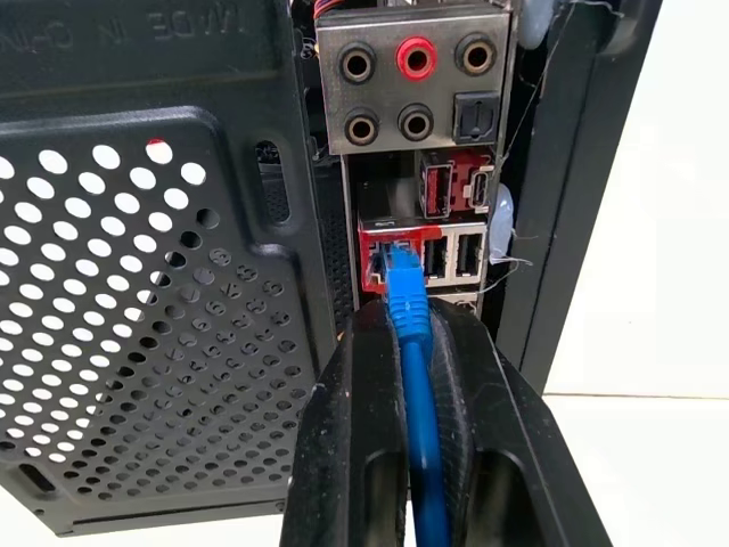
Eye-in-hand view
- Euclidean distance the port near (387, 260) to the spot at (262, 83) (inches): 2.0
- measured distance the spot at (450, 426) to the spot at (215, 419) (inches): 4.0
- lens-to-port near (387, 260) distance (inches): 4.5
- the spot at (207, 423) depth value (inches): 5.7
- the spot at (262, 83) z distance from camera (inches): 3.3
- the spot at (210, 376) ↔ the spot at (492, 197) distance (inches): 3.6
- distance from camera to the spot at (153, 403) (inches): 5.4
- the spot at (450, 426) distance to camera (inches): 2.6
